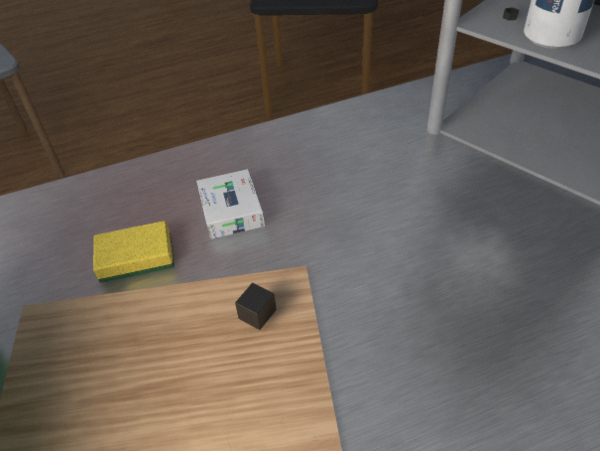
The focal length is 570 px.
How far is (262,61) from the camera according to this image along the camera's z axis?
2081 millimetres

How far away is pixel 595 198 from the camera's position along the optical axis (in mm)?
693

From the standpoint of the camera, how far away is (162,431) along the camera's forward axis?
51.8cm

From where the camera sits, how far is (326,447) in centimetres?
50.1

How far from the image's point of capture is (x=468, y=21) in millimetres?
696

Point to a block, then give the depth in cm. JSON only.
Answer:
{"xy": [256, 306], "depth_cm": 57.3}

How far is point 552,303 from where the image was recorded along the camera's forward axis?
23.52 inches

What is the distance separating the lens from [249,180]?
714 millimetres

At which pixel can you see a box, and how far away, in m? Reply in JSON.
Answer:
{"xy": [230, 204], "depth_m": 0.685}

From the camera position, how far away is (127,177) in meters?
0.771

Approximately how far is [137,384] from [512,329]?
0.378m

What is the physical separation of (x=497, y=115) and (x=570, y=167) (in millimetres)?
133

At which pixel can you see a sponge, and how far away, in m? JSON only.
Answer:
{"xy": [132, 251], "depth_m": 0.642}

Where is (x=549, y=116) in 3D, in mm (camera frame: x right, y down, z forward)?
(352, -153, 808)

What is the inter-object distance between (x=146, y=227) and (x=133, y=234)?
0.017 m

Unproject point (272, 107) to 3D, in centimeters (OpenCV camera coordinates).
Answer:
(-11.4, -48.0, 231.4)
